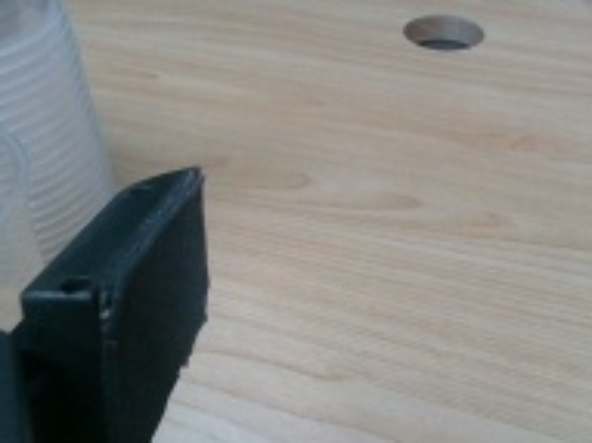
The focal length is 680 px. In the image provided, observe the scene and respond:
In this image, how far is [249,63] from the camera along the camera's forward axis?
38.9 centimetres

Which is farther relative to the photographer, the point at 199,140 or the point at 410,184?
the point at 199,140

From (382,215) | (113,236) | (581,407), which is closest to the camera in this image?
(113,236)

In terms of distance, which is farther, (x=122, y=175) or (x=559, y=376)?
(x=122, y=175)

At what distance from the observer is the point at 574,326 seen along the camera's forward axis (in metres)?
0.232

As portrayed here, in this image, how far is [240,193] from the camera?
299 mm

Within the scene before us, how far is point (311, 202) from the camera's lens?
291 mm

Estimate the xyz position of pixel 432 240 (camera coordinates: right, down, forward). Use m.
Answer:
(0.055, 0.007, 0.269)

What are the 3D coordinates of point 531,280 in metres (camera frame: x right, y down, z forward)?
(0.089, 0.022, 0.249)

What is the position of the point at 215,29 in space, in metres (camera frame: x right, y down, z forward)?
(-0.050, -0.121, 0.423)

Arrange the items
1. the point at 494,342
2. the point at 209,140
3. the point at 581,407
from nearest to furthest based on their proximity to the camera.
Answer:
the point at 581,407 → the point at 494,342 → the point at 209,140

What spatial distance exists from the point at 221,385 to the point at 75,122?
10.5cm

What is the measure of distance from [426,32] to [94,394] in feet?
1.306

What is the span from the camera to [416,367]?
8.83 inches

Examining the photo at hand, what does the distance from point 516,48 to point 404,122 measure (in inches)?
4.21

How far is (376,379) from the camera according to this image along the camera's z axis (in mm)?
222

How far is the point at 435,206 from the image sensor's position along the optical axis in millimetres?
284

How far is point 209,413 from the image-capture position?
0.217 metres

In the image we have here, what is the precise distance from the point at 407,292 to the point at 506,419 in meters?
0.060

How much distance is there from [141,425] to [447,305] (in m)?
0.178

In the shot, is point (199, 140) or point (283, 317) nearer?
point (283, 317)

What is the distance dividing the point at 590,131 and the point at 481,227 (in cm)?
9.6

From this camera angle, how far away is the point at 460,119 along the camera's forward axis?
33.3cm
